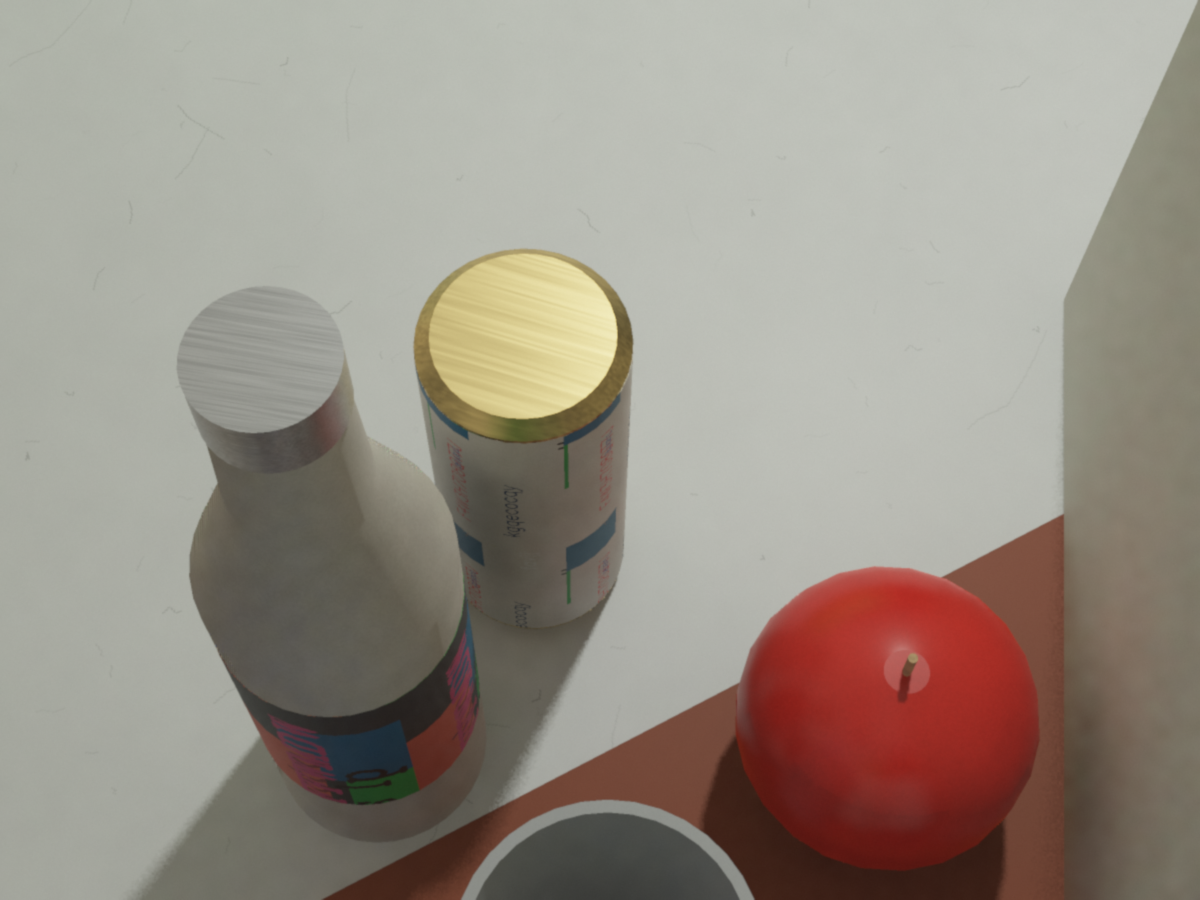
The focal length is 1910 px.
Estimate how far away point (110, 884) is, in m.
0.534
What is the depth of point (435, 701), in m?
0.458
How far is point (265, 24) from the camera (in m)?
0.663
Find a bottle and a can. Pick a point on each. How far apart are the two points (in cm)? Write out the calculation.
Bottle: pixel (328, 576), depth: about 39.2 cm
Can: pixel (529, 430), depth: about 44.9 cm
Gap across the image: about 4.9 cm
Depth gap = 44.9 - 39.2 = 5.7 cm
Total distance = sqrt(gap across the image^2 + depth gap^2) = sqrt(4.9^2 + 5.7^2) = 7.5 cm
